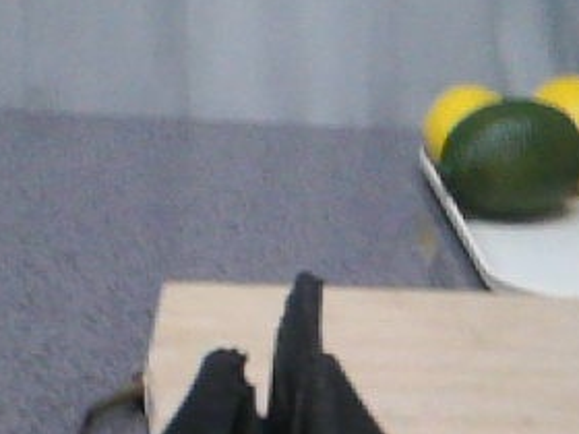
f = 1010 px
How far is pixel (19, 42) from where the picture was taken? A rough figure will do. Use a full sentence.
Relative to the camera, pixel (19, 42) sits at a depth of 75 centimetres.
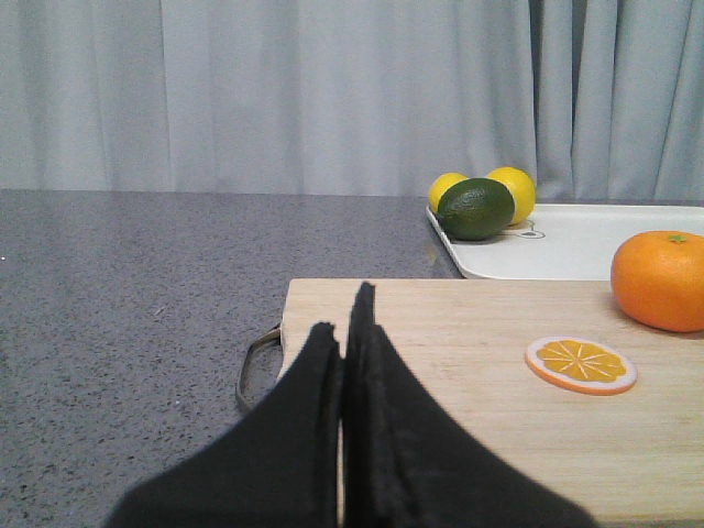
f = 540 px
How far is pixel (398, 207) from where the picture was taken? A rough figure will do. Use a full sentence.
Relative to the camera, pixel (398, 207) sits at a depth of 72 centimetres.
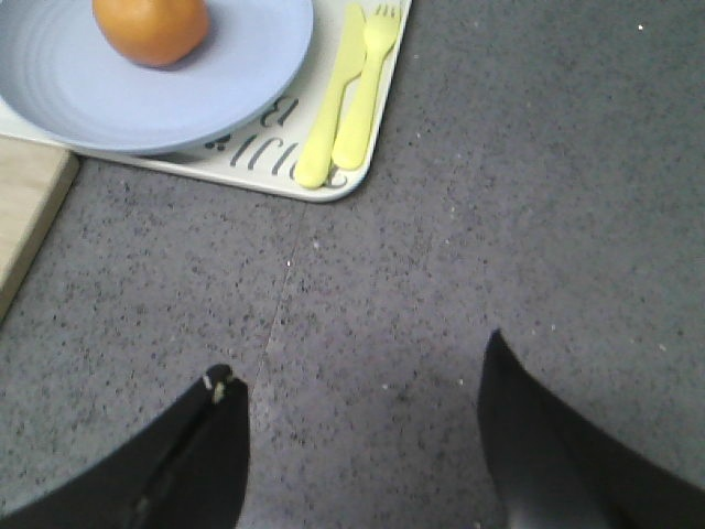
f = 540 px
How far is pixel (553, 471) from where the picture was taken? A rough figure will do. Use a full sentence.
Relative to the camera, pixel (553, 471) sits at a depth of 8 centimetres.
